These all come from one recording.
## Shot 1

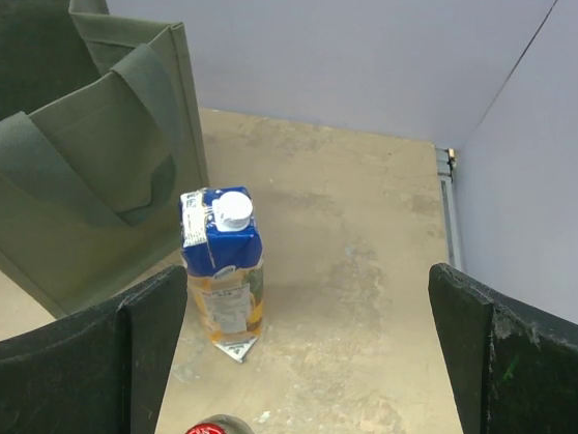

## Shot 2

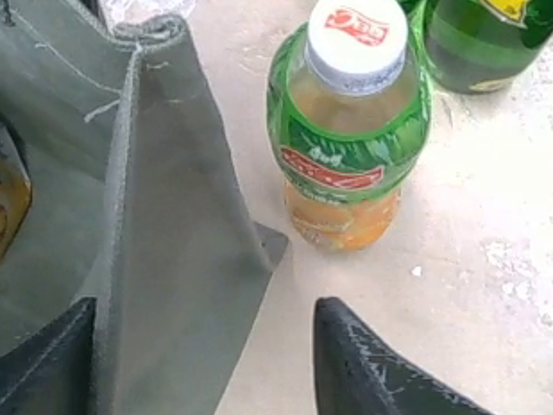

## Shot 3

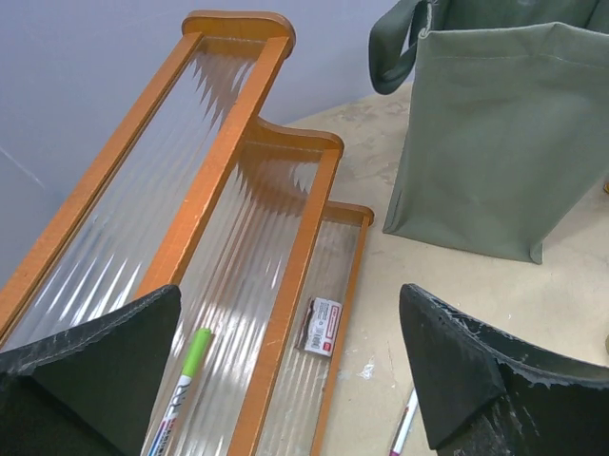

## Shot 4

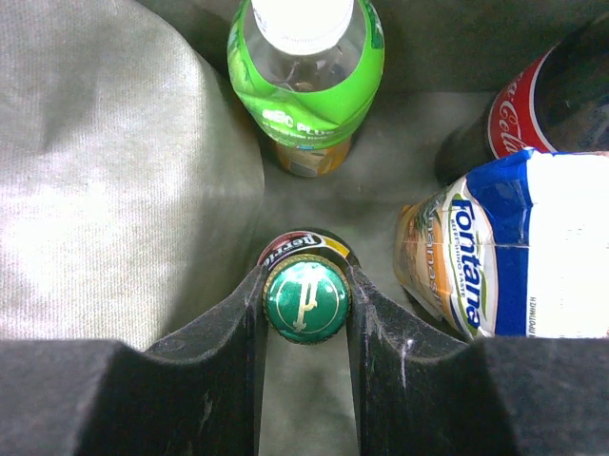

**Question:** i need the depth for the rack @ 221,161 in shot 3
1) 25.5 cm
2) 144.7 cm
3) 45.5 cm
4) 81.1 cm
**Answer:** 1

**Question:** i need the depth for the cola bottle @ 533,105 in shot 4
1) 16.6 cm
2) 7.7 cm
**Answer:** 1

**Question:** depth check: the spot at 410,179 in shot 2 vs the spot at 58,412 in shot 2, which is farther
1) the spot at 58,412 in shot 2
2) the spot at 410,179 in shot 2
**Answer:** 2

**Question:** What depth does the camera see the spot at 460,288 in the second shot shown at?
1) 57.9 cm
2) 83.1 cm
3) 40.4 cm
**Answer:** 3

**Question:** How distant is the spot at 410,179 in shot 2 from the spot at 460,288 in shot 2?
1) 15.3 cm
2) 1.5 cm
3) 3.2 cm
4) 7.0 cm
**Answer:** 4

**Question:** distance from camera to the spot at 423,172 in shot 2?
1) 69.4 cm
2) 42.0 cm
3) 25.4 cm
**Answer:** 2

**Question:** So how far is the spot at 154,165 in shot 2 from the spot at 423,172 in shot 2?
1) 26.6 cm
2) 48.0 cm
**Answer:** 1

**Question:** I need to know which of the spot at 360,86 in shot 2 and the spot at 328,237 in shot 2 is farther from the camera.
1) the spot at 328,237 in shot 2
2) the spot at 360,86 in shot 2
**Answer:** 1

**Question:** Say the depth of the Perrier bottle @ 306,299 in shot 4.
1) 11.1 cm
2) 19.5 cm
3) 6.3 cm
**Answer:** 1

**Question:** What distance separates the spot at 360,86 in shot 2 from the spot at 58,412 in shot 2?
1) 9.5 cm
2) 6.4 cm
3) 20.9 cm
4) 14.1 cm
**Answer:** 4

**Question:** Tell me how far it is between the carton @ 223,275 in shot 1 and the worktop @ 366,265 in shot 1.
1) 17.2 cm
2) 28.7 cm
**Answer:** 2

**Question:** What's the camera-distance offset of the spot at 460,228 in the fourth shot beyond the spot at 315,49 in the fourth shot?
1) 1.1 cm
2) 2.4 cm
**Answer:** 2

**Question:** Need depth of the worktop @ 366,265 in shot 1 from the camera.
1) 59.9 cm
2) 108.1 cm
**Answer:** 1

